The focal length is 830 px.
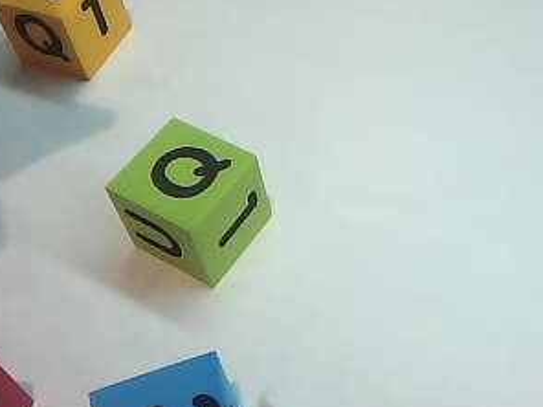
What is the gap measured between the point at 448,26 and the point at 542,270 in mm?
177

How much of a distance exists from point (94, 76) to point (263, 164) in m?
0.13

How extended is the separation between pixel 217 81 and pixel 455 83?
141mm

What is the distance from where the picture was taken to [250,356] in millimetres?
394

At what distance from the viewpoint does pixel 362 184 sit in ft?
1.45

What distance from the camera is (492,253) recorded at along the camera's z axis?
0.40 m

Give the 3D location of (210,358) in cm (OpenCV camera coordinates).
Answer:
(-2.4, 6.1, 34.1)

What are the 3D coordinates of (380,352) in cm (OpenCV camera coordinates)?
(5.0, 6.8, 38.4)

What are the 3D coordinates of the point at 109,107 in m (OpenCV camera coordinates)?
(-0.094, -0.057, 0.500)

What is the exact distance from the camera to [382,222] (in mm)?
425

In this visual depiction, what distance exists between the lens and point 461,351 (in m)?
0.38

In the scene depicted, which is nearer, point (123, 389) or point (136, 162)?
point (123, 389)

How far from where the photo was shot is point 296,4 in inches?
20.87

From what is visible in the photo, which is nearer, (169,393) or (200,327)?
(169,393)

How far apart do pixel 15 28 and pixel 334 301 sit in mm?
254

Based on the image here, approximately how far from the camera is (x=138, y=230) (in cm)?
41.8

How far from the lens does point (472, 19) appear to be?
50.0 centimetres

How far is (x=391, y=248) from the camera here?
0.41 meters

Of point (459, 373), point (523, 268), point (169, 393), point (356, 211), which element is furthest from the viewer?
point (356, 211)

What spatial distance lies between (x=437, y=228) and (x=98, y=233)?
0.17 meters

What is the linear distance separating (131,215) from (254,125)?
0.10m

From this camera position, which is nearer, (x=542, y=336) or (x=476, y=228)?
(x=542, y=336)

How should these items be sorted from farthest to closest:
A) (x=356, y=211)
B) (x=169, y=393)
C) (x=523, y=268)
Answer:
(x=356, y=211)
(x=523, y=268)
(x=169, y=393)
